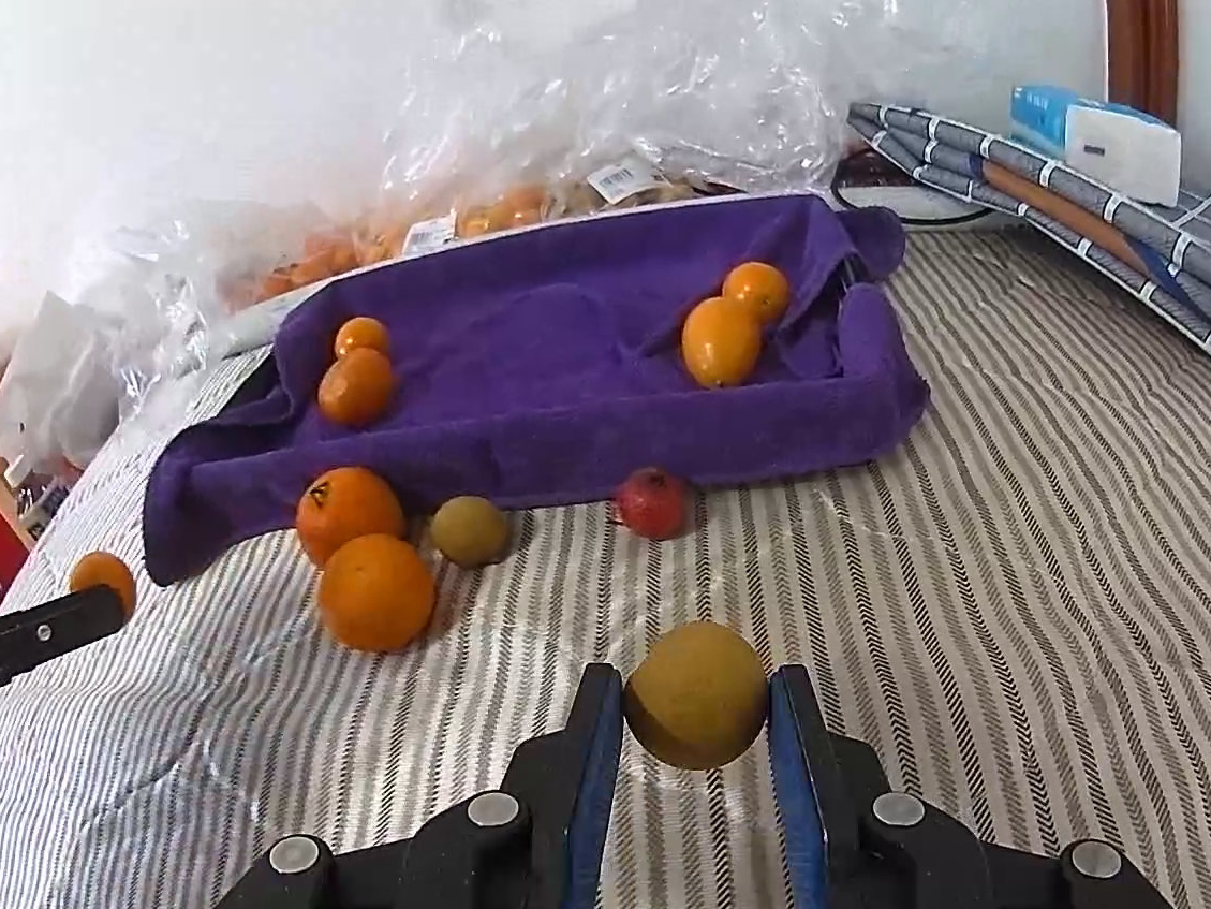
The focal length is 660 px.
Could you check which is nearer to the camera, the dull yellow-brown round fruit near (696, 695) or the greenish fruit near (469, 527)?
the dull yellow-brown round fruit
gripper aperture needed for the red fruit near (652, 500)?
about 0.026 m
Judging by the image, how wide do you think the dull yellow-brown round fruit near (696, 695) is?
about 0.023 m
